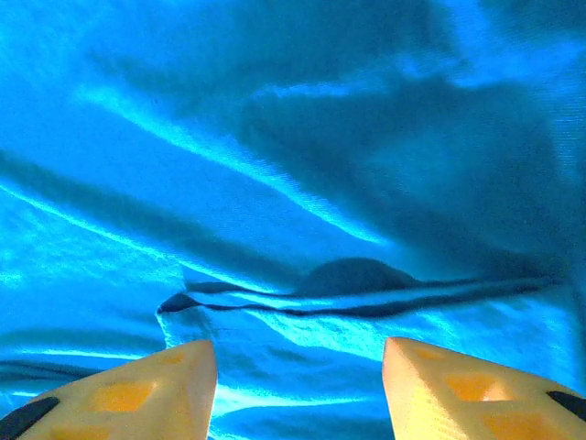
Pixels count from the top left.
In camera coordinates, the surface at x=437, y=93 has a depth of 9.3 centimetres.
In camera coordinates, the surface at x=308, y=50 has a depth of 10.3 centimetres.
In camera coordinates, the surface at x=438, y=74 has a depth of 9.2 centimetres.
